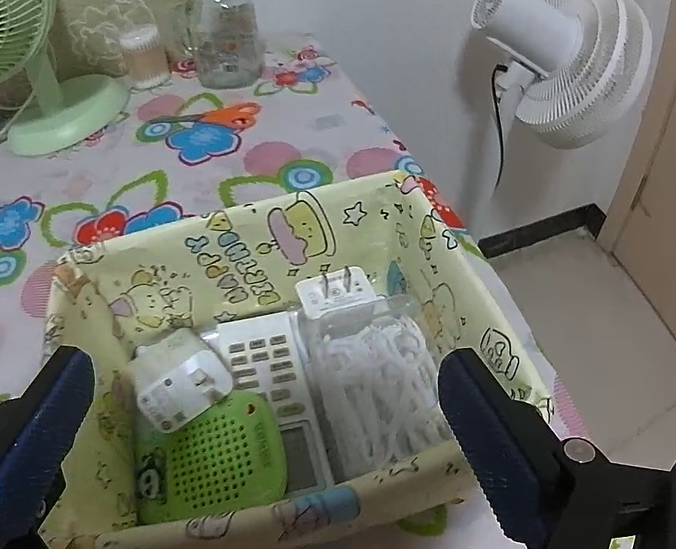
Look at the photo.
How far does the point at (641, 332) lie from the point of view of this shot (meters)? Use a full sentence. Relative to the camera, the point at (641, 332) sits at a depth of 1.117 m.
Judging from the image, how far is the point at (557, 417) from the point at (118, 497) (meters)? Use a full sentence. The direct distance between the point at (557, 417) and the point at (118, 497) works out to 0.246 m.
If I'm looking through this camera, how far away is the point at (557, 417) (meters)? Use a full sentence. The depth of the point at (557, 417) is 0.253 m.
